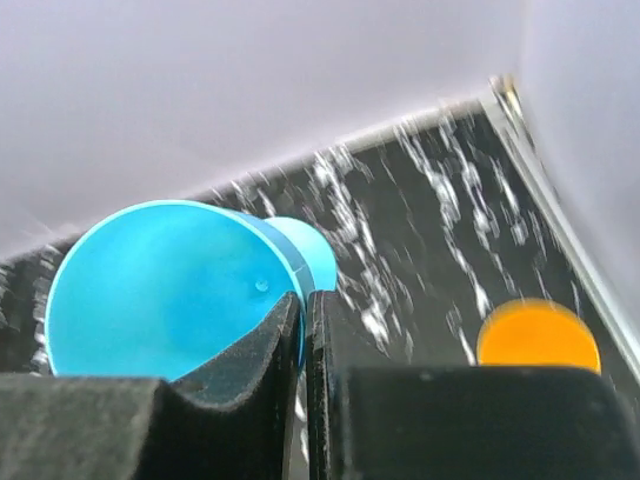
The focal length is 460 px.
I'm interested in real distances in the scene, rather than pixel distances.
- Q: distance between point 106,366 and point 124,165?
- 60.2 cm
- Tell me the distance between the camera and point 511,240.
- 55.5 cm
- Compute the depth of point 171,312 in camera coordinates.
- 18.1 cm
- Need to know the nearer one: point 106,366 or point 491,118.
- point 106,366
- What depth does the camera see point 430,128 at?
- 68.4 cm
- I'm wondering how far point 430,128 is from point 511,240.
- 22.1 cm
- depth from camera for point 124,165
- 69.7 cm
